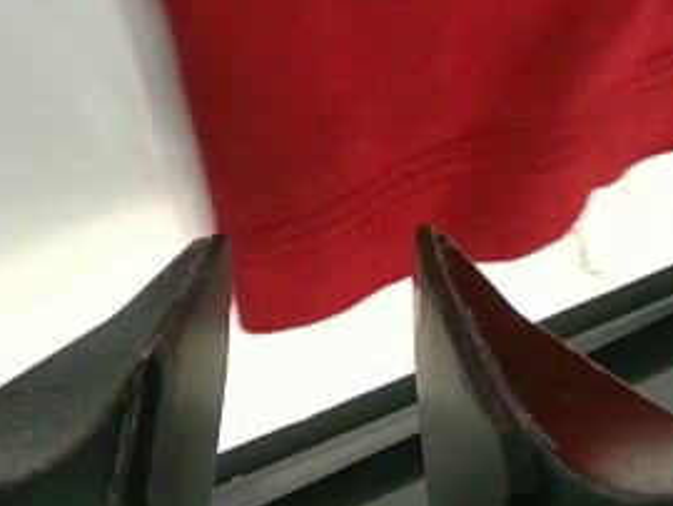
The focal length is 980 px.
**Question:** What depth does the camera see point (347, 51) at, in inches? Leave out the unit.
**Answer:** 6.2

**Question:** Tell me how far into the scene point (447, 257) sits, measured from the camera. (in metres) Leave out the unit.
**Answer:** 0.138

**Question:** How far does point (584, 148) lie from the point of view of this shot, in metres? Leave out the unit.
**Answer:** 0.184

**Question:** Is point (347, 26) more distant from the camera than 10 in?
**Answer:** nope

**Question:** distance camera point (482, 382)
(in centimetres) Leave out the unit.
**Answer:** 9.4

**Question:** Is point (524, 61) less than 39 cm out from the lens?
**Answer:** yep

